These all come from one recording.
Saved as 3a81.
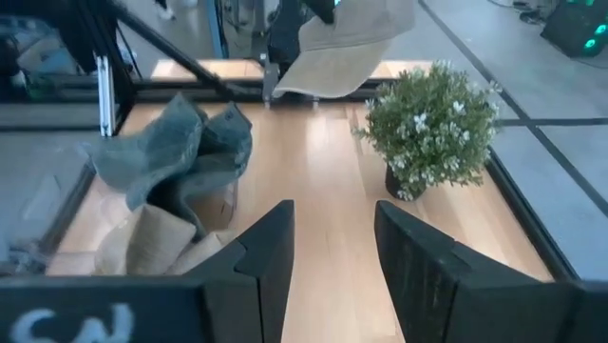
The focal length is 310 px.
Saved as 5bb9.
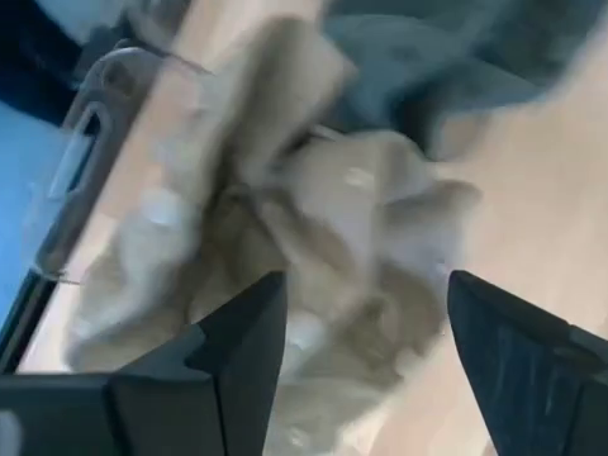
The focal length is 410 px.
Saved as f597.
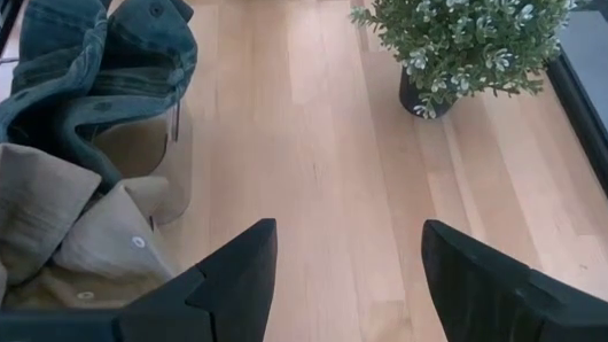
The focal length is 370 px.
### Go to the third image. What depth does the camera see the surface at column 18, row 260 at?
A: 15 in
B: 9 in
B

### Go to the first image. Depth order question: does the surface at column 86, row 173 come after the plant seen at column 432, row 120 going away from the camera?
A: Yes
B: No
A

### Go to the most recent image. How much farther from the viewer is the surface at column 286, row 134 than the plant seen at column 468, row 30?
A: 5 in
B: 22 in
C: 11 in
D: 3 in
A

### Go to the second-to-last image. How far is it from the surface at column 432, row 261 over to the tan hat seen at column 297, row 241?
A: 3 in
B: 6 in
A

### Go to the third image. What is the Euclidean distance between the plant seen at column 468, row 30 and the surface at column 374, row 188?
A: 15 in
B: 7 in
B

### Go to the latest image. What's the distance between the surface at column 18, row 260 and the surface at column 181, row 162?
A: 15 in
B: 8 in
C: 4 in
B

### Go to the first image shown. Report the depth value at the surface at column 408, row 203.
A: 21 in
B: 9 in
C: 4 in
A

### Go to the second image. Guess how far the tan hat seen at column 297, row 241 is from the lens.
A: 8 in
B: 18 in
A

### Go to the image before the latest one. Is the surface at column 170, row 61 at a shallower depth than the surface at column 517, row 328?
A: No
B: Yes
A

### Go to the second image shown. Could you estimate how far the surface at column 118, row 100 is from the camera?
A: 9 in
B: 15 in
B

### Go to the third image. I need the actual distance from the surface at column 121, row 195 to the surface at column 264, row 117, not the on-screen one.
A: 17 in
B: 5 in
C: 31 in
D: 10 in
D

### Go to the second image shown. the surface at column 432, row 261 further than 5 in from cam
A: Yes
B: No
A

